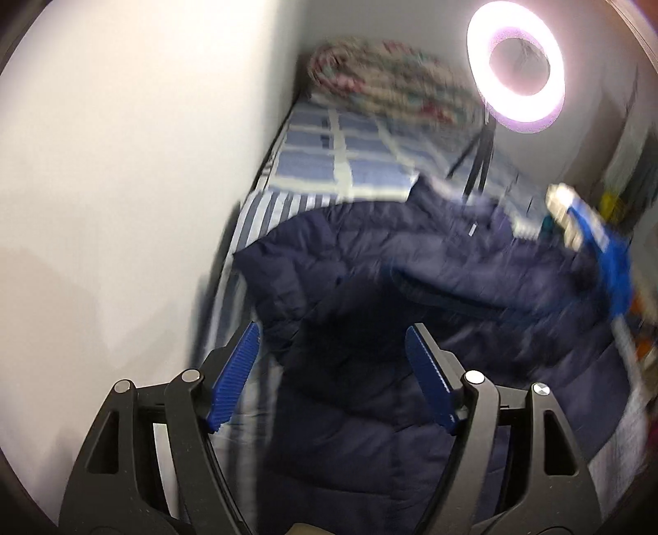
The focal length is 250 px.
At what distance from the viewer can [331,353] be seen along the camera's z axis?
0.644 feet

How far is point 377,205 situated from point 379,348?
209 millimetres

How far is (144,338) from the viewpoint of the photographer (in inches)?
5.46

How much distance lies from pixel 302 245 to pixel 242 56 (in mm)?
263

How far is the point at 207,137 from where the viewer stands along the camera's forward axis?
0.697 feet

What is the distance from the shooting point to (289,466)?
136 mm

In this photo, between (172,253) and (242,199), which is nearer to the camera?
(172,253)

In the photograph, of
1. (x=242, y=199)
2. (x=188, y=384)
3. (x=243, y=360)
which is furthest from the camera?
(x=242, y=199)

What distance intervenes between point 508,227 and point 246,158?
0.477m

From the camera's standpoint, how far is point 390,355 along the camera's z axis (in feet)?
0.641

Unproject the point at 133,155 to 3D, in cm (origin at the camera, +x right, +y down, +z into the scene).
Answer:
(-11.9, -6.4, 10.9)

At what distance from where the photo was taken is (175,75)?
123 millimetres

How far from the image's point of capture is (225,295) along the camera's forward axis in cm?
23.9

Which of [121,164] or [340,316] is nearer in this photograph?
[121,164]

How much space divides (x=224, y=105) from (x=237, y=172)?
0.112 metres

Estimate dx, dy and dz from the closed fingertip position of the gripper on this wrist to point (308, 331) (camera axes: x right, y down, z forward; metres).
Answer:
(-0.017, 0.025, 0.075)

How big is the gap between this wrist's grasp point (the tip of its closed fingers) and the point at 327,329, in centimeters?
7.8

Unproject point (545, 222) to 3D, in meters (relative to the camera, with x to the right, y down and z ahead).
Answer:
(0.537, -0.094, 0.452)

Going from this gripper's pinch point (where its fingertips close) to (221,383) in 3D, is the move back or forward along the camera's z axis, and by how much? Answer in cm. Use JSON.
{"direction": "back", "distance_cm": 6.1}

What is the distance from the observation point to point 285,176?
436 mm

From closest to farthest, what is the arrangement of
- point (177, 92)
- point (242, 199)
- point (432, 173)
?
point (177, 92) → point (242, 199) → point (432, 173)

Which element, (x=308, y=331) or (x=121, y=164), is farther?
(x=308, y=331)

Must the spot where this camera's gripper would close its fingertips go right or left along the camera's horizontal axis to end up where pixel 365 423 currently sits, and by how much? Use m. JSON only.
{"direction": "right", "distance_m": 0.028}

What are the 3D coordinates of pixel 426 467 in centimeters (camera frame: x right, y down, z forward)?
(7.8, 16.6, 14.1)

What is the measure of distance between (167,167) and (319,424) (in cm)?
22.2

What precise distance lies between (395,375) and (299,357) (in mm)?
80

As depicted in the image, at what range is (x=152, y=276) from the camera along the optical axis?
0.153m
